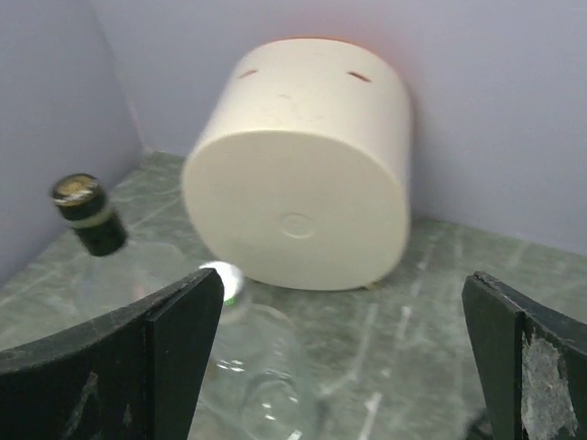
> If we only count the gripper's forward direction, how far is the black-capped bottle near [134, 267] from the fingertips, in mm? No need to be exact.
approximately 97 millimetres
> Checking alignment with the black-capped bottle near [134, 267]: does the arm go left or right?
left
